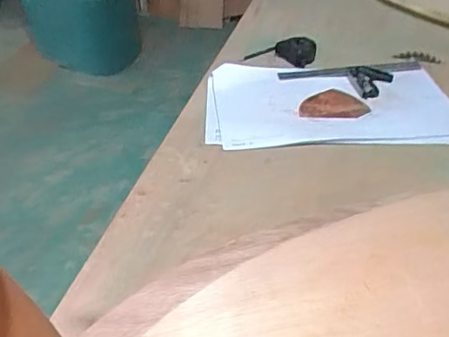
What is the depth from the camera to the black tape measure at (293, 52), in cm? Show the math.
Opposite edges: (274, 50), (316, 50)
True size parallel to the image plane: about 8.5 cm
Size in the image = 316 - 274 = 42 px
Focal length: about 490 px
Distance from the camera = focal length * true size / size in the image = 490 * 8.5 / 42 = 99.2 cm
